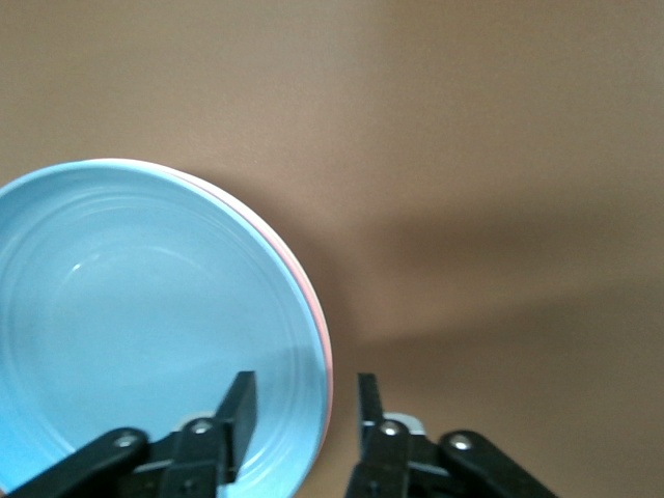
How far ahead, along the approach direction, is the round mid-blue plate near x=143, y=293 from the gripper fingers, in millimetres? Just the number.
56
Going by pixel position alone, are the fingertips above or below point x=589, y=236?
Below.
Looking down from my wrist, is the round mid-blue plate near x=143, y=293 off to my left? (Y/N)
Y.
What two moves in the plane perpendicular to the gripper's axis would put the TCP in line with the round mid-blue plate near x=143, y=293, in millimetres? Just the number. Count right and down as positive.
-92, -31
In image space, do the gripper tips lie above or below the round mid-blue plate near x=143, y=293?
Below.
